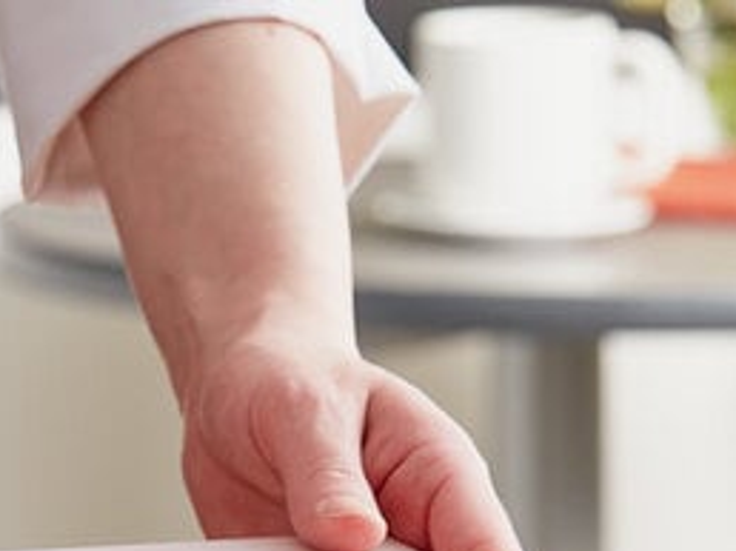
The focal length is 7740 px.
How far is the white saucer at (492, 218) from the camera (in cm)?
403.5
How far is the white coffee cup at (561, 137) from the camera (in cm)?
406.1
